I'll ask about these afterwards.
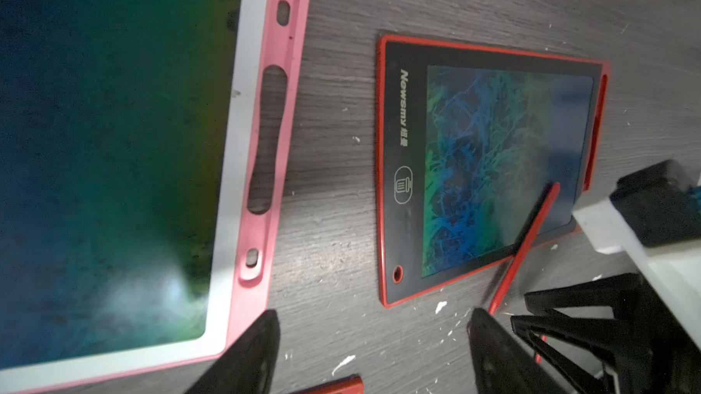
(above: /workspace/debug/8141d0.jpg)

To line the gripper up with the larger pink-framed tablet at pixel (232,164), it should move fifty-four millimetres to the left and forty-six millimetres up.
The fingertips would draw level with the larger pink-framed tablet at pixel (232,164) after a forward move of thirty-four millimetres.
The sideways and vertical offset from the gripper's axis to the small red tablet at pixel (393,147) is fifteen millimetres to the right and forty-one millimetres up.
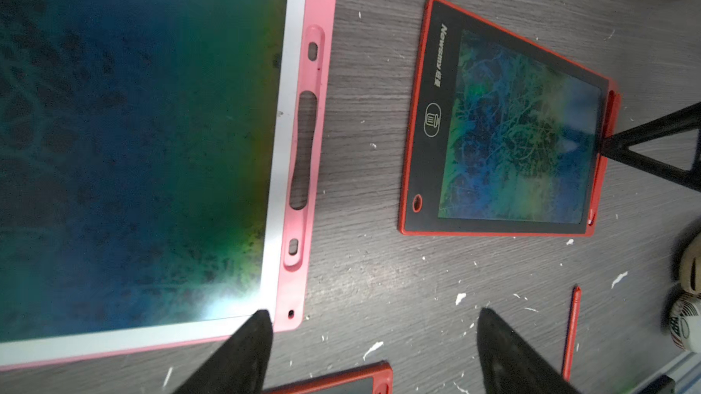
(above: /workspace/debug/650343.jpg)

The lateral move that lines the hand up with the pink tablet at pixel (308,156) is thirty-two millimetres to the left.
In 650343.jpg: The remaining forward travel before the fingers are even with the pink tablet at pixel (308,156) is seventy-two millimetres.
